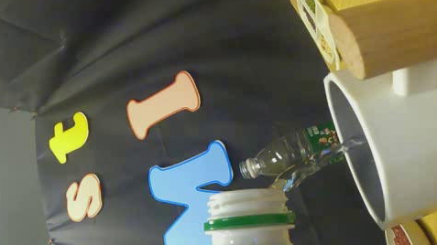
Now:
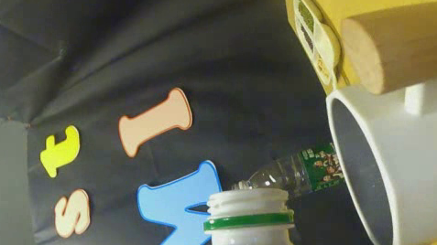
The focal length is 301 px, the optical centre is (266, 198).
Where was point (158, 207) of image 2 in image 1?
[170, 187]
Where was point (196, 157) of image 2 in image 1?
[205, 137]
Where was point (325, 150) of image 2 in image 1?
[329, 127]
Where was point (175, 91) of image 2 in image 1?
[182, 74]
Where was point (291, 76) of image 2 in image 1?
[297, 55]
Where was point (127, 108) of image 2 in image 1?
[134, 92]
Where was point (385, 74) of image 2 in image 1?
[365, 63]
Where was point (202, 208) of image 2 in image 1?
[212, 189]
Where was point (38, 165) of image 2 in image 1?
[48, 152]
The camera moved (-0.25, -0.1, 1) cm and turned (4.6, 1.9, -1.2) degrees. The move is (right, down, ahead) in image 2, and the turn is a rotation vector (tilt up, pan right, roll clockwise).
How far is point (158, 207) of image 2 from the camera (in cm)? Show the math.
Match in image 1: (170, 187)
Lens distortion: small
Without the rotation = (170, 187) rotated by (-4.6, -1.9, 1.2) degrees = (159, 209)
Shift in y = 209 - 207 = 2 px, too small to triangulate
Estimated depth ~ 83.7 cm
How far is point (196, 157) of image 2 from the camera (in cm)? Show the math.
Match in image 1: (205, 137)
Lens distortion: too large to triangulate
Estimated depth ~ 81.6 cm
